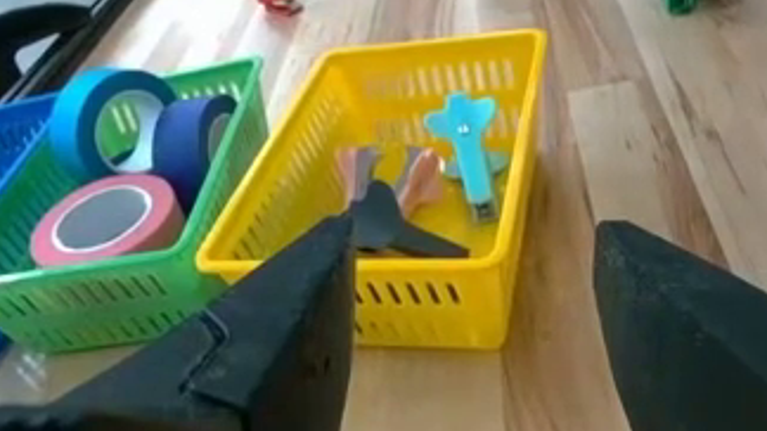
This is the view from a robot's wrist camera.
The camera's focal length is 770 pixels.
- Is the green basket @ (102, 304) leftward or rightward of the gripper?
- Left
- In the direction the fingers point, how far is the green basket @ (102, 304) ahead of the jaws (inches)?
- 6.4 in
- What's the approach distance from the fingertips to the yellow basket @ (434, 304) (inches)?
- 5.4 in
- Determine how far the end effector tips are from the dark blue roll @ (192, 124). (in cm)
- 27.2 cm
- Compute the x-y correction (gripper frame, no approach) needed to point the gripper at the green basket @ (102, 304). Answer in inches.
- Left by 5.2 in, down by 4.4 in
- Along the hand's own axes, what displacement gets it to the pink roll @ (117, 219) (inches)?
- Left by 5.4 in, down by 3.6 in, forward by 7.8 in
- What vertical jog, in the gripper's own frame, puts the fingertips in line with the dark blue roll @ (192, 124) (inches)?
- Down by 2.5 in
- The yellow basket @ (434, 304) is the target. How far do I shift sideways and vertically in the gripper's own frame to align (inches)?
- Left by 0.1 in, down by 3.6 in
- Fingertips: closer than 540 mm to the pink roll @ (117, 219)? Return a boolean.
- True
